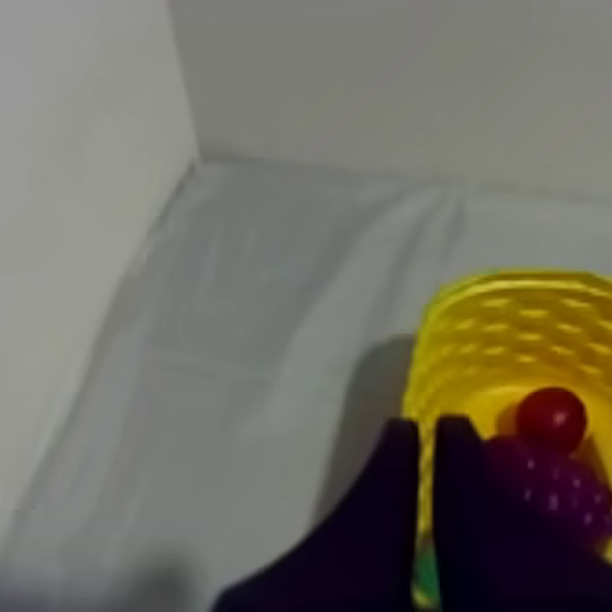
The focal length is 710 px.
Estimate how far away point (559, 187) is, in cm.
64.5
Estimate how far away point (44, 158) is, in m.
0.449
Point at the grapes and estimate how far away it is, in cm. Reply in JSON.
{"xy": [556, 482], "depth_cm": 38.3}
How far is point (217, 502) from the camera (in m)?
0.461
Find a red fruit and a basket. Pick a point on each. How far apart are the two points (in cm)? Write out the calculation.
Red fruit: pixel (550, 416), depth ≈ 46.7 cm
Basket: pixel (585, 316), depth ≈ 46.2 cm
Gap across the image ≈ 7.2 cm
Depth gap = 46.7 − 46.2 = 0.5 cm
Total distance = √(gap across the image² + depth gap²) = √(7.2² + 0.5²) = 7.2 cm
